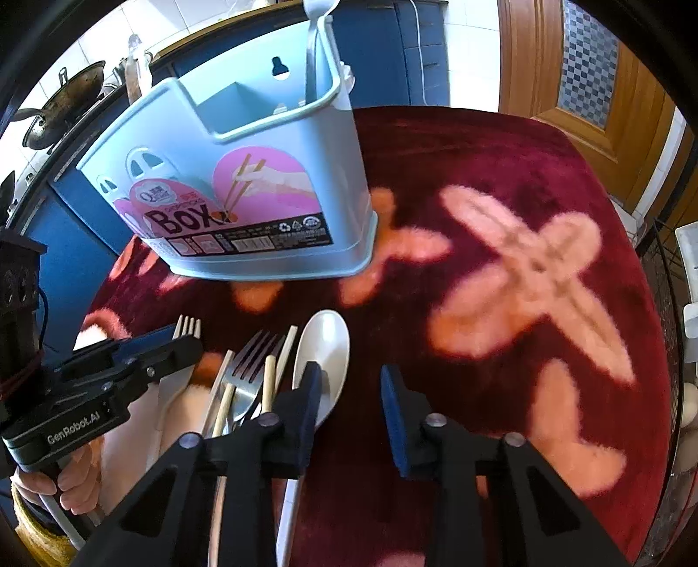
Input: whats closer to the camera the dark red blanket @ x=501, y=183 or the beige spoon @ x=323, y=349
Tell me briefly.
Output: Closer: the beige spoon
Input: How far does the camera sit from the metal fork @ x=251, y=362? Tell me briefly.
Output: 13.5 cm, roughly.
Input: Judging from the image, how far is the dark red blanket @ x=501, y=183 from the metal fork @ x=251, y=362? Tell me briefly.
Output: About 22.4 cm apart.
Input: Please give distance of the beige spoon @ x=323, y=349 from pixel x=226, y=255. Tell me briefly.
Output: 9.4 cm
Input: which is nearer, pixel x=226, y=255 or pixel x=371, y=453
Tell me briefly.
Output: Pixel x=371, y=453 is the nearer one.
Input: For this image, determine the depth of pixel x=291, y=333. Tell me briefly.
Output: It's 13.9 cm away.
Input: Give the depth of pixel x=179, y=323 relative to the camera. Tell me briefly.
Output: It's about 16.0 cm away.
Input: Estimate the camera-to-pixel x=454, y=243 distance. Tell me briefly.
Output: That's 15.9 cm.
